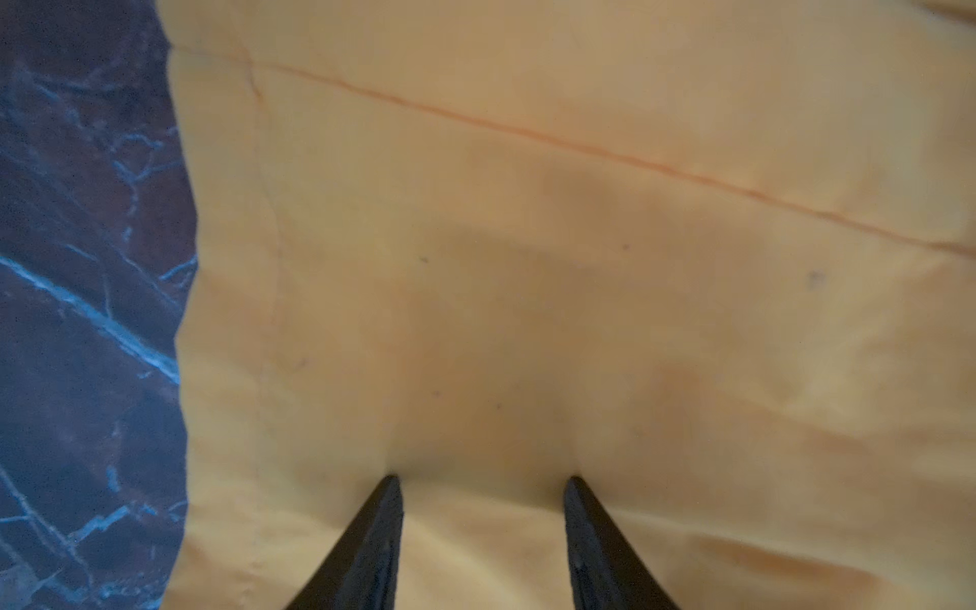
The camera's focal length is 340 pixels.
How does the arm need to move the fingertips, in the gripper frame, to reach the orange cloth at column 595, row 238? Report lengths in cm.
Right: 2.7 centimetres, then up: 6.4 centimetres, then forward: 1.8 centimetres
